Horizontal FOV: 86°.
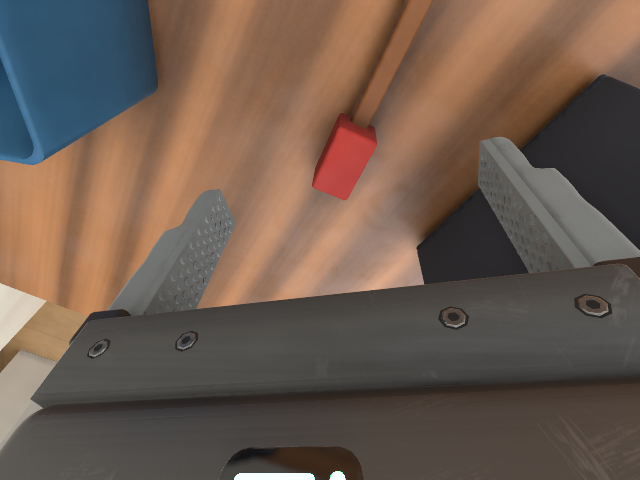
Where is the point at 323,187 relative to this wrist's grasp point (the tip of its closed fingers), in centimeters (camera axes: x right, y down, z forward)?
(-0.9, -0.5, 3.9)

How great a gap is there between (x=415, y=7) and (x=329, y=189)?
0.298ft

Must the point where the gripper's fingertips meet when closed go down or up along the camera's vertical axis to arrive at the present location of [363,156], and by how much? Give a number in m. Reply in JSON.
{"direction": "up", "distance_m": 0.019}

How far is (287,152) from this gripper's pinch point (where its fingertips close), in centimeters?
6.7

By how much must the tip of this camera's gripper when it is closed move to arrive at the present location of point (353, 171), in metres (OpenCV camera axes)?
(0.007, -0.013, 0.031)

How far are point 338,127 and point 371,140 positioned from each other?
0.058ft

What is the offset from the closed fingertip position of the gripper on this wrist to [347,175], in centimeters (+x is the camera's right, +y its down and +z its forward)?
(0.4, -1.1, 3.3)

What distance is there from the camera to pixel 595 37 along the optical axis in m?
0.157

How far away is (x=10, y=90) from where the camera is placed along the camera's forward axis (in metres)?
0.155

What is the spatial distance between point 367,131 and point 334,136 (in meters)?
0.019

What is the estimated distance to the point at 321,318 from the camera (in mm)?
64

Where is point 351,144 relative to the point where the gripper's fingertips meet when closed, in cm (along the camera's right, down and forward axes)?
(0.5, -2.5, 2.2)

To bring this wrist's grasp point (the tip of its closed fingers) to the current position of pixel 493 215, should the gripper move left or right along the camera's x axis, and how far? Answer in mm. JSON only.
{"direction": "right", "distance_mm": 80}

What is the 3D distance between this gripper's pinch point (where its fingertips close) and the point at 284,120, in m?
0.067

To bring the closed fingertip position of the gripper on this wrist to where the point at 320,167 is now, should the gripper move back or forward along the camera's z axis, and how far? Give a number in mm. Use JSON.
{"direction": "forward", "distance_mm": 32}

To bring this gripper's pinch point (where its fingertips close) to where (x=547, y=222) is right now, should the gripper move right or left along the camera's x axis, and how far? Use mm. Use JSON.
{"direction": "right", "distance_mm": 48}

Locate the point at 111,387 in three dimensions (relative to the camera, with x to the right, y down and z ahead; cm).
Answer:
(-3.8, 2.7, 6.3)

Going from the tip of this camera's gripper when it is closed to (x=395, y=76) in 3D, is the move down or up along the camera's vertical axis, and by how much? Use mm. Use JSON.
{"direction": "up", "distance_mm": 59}

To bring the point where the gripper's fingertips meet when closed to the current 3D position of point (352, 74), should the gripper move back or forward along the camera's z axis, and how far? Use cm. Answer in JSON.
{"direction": "forward", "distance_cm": 2.4}

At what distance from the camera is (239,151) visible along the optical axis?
0.206m
